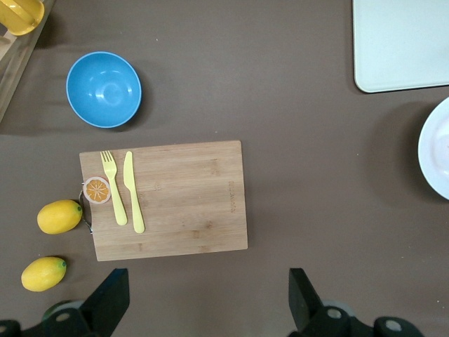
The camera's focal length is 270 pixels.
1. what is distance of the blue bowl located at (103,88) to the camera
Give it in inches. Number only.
21.0
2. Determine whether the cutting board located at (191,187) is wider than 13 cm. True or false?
true
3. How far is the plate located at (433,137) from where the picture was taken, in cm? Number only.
56.1
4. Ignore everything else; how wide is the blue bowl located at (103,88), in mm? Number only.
137
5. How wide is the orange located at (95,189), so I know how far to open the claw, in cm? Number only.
5.4
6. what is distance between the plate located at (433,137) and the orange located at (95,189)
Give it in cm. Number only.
71.0
